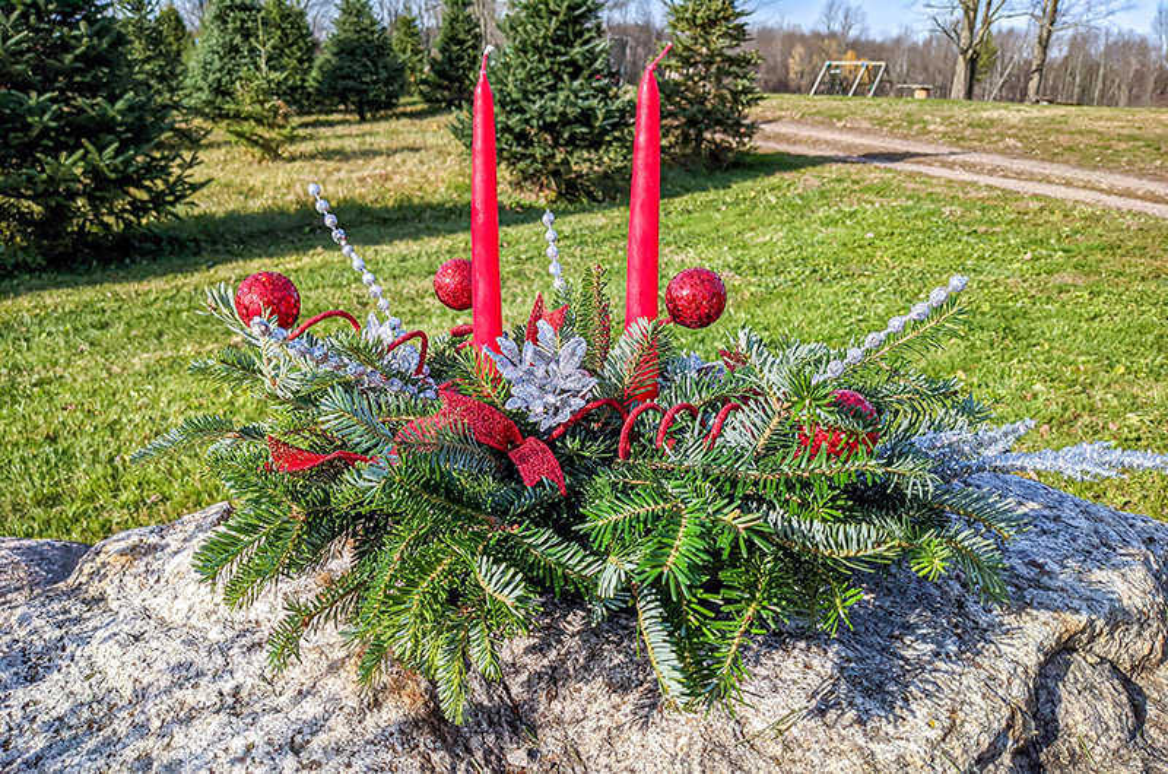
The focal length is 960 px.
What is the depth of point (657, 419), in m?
0.759
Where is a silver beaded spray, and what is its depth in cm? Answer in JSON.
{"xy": [377, 294], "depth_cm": 86.5}
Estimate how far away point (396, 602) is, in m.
0.645
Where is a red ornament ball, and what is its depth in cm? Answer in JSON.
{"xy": [840, 435], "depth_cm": 66.1}
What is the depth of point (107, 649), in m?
0.823
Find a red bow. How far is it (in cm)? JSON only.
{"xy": [492, 437], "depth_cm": 70.1}
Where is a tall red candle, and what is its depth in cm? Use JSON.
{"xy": [485, 219], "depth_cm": 70.4}
